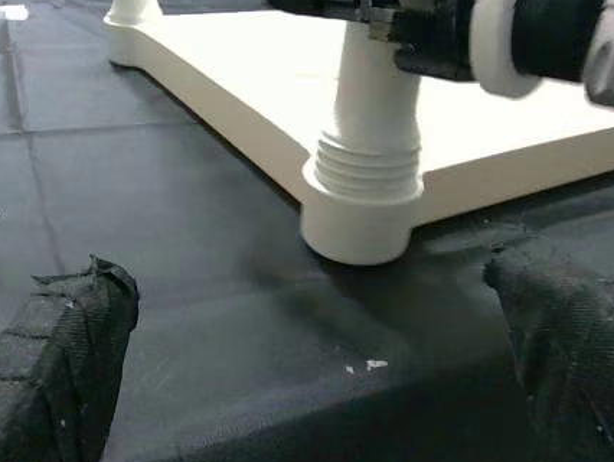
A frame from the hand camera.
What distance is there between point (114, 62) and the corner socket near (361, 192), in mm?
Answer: Close to 351 millimetres.
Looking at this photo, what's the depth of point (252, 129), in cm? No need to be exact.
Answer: Around 35 centimetres.
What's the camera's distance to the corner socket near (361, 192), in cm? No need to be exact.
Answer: Close to 27 centimetres.
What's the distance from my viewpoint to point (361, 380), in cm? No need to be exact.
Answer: Approximately 22 centimetres.
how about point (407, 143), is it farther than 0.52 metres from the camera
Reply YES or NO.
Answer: NO
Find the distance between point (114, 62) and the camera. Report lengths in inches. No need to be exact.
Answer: The depth is 21 inches.
